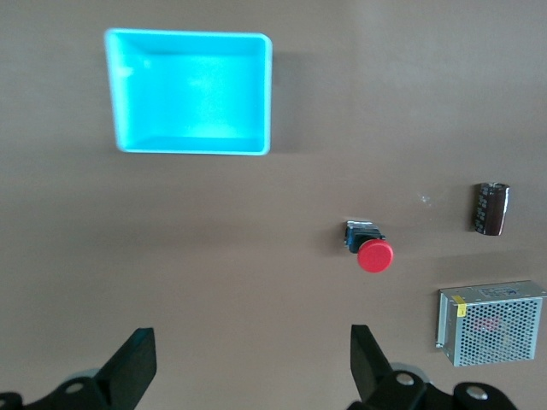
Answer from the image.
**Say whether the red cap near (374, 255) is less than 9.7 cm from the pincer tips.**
no

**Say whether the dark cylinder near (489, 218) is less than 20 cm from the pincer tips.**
no

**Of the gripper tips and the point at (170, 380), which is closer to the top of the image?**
the gripper tips

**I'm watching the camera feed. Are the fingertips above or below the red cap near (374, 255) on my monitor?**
below

